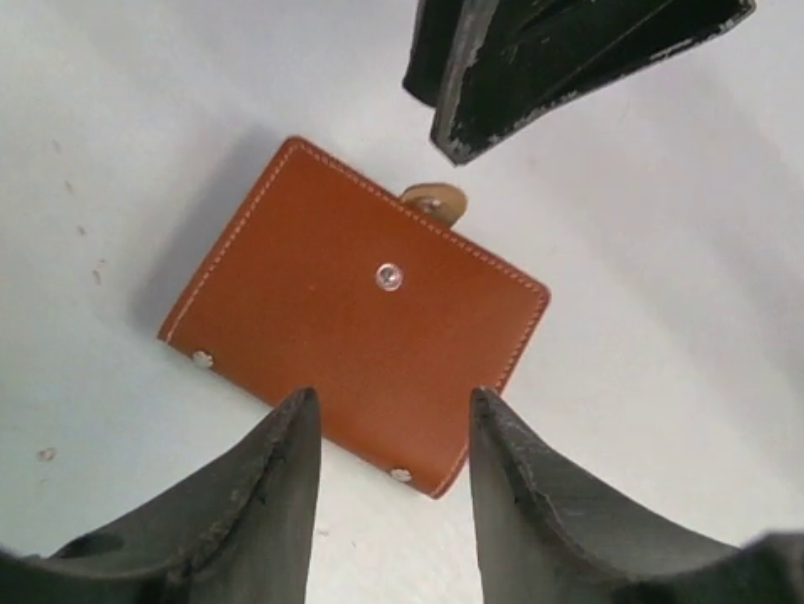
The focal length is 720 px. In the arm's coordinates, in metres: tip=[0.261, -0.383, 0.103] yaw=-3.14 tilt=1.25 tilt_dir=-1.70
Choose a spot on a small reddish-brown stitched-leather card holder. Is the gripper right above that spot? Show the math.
Small reddish-brown stitched-leather card holder: at (345, 300)
Spot straight below the gripper: (285, 468)
Gap right in the picture ≈ 0.010 m
Gap up in the picture ≈ 0.050 m
Picture right, in the arm's axes = (cos(yaw), sin(yaw)) = (cos(-3.14), sin(-3.14)) = (-1.000, -0.002)
Picture up, in the arm's axes = (-sin(yaw), cos(yaw)) = (0.002, -1.000)
Move = gap right × picture right + gap up × picture up = 0.010 × (-1.000, -0.002) + 0.050 × (0.002, -1.000) = (-0.010, -0.050) m
New position = tip + move = (0.261, -0.383) + (-0.010, -0.050) = (0.251, -0.433) m
Distance to move = √((-0.010)² + (-0.050)²) = 0.051 m
Lined up (within 0.02 m)? 0.051 ≥ 0.02, so no
